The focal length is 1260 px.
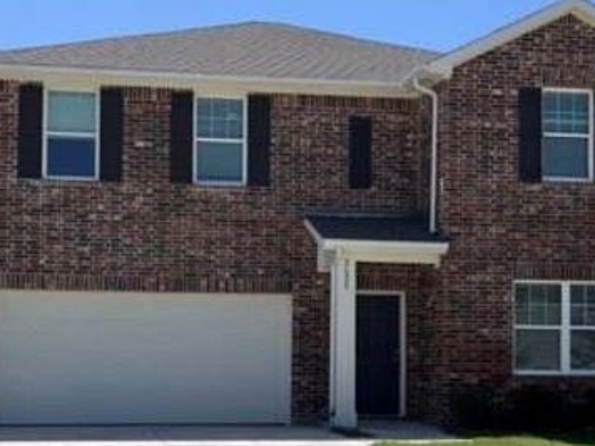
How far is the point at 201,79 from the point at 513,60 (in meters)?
5.17

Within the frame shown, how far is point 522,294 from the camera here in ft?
69.5

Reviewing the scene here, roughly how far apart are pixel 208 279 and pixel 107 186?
229cm

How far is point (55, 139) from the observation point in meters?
21.0

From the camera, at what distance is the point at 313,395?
21.3m

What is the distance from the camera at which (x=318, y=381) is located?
69.9ft

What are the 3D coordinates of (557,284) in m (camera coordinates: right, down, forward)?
(4.34, 1.04, 21.25)

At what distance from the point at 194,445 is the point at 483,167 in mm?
7025

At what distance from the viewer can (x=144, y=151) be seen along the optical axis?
21132 mm

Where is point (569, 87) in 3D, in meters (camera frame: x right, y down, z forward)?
(4.51, -2.24, 21.45)

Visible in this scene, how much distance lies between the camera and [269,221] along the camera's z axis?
21388 millimetres

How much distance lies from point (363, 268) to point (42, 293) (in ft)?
17.9

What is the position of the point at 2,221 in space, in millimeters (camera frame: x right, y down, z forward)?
(-4867, -34, 20628)

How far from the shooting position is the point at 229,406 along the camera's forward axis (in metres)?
21.2

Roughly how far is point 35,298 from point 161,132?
3481mm

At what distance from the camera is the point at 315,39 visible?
25569mm

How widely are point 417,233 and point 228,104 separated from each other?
394cm

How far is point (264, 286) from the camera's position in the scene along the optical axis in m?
21.2
